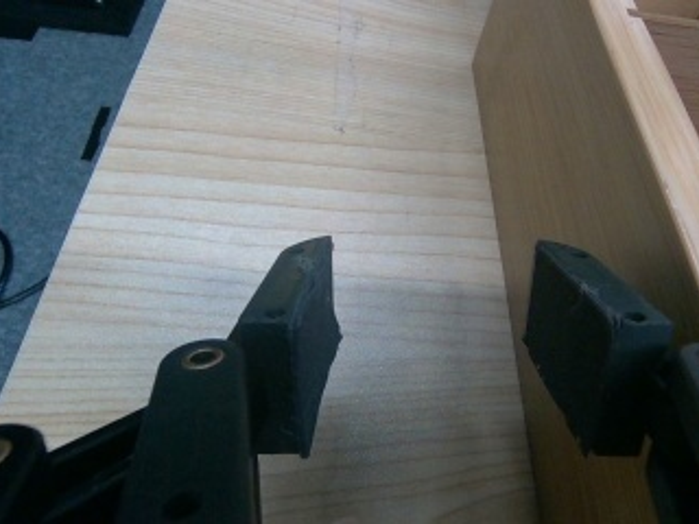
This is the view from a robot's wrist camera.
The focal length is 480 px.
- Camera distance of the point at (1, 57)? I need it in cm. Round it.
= 104
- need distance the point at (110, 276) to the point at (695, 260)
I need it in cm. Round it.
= 15
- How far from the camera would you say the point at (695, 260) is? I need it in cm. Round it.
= 7
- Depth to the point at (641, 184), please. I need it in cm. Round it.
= 9
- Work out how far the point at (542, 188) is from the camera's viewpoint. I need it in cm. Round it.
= 13
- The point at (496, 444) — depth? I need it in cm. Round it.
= 13
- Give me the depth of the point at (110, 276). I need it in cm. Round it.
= 15
